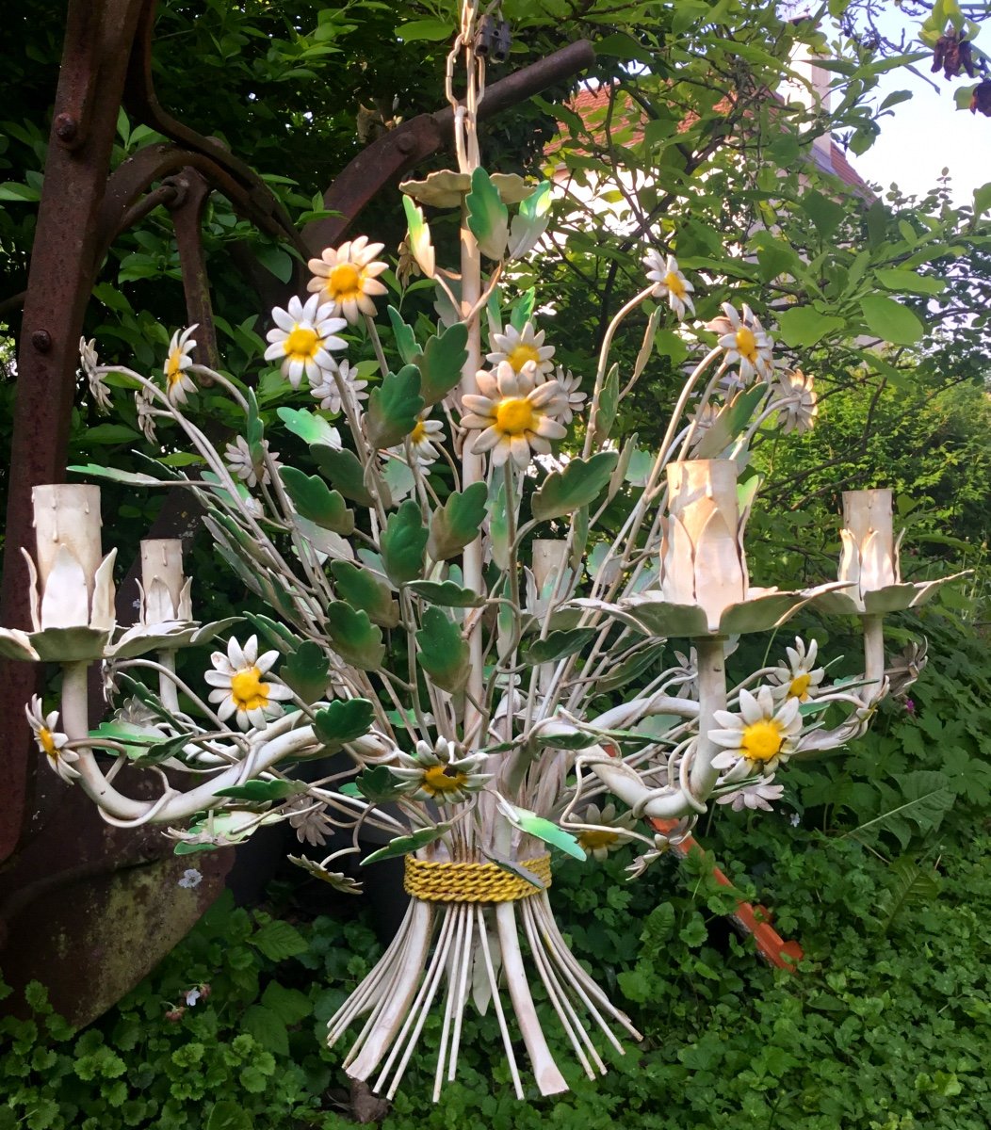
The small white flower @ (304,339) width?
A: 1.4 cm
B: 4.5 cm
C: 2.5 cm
B
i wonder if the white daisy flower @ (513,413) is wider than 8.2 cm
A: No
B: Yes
A
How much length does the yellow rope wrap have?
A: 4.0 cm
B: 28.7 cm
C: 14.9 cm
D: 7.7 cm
D
